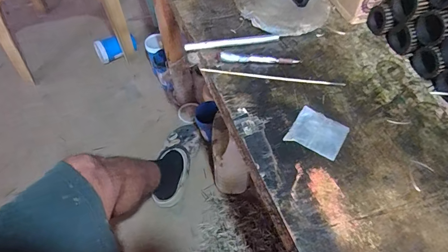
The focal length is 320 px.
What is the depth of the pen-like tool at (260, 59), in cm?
51.9
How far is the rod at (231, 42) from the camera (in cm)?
54.7
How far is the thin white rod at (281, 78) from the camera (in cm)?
50.9
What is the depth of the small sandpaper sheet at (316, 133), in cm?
44.4
